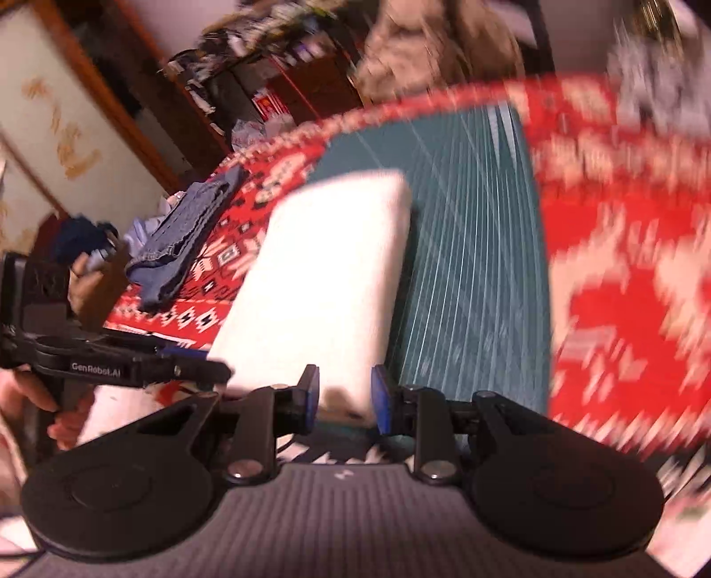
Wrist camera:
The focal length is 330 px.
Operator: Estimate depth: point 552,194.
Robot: The estimated depth of point 552,194 from the camera is 24.1 cm.
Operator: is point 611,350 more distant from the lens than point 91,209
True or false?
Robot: false
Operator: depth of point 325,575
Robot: The distance between the camera and point 325,575 comes out to 3.0 cm.
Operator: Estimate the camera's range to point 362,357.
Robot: The camera sees point 362,357 at a depth of 17.4 cm.
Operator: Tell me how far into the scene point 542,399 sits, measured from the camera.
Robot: The depth at point 542,399 is 14.8 cm.
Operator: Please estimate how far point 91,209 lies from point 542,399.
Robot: The direct distance between point 91,209 and point 542,399 works out to 195.1 cm.
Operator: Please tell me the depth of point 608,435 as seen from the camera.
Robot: In this image, the depth of point 608,435 is roughly 12.0 cm.
